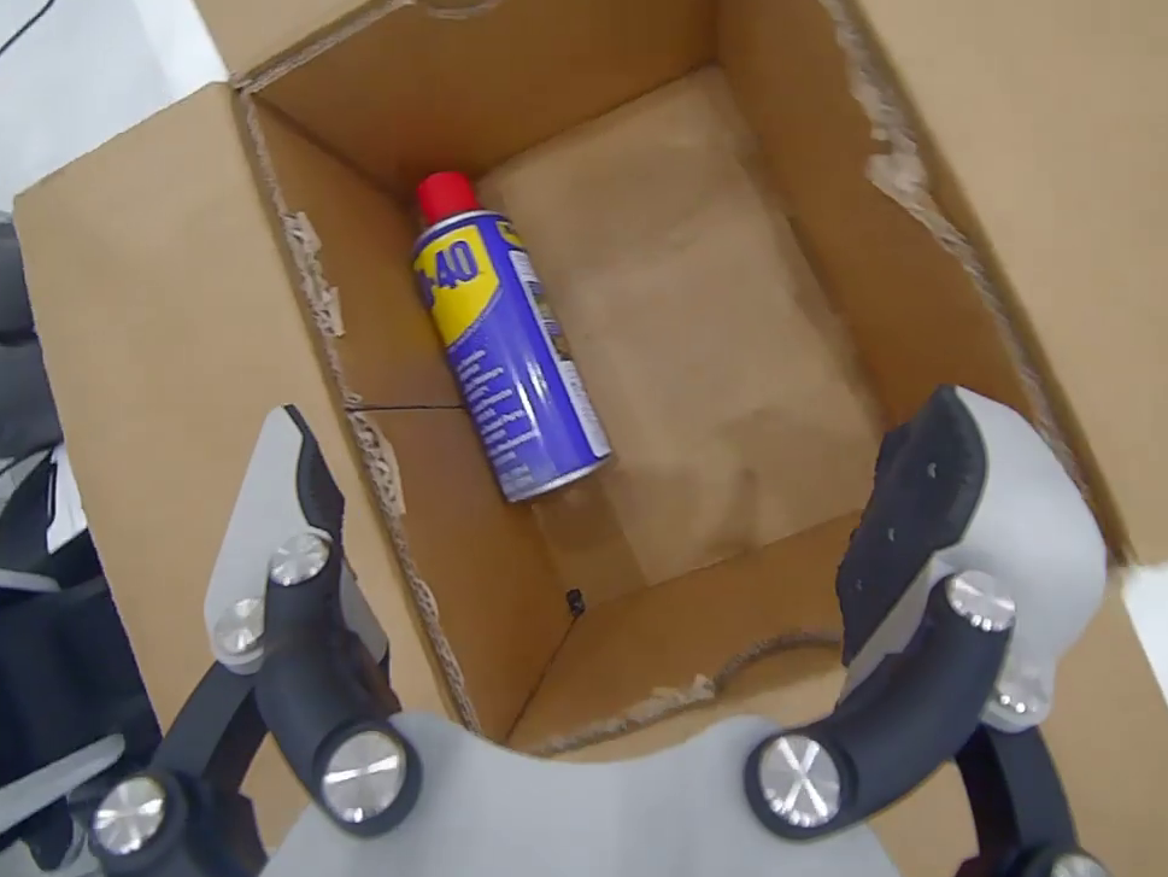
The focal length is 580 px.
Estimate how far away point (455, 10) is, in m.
0.245
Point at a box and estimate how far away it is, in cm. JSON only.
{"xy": [943, 69], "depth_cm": 18.7}
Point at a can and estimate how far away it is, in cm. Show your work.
Position in the image: (506, 358)
Endpoints: (428, 175), (562, 486)
Apparent size = sqrt((562 - 428)^2 + (486 - 175)^2) = 339 px
Actual size: about 19.8 cm
Depth = focal length * actual size / apparent size = 580 * 19.8 / 339 = 33.9 cm
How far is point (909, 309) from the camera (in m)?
0.247
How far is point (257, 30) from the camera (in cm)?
22.9
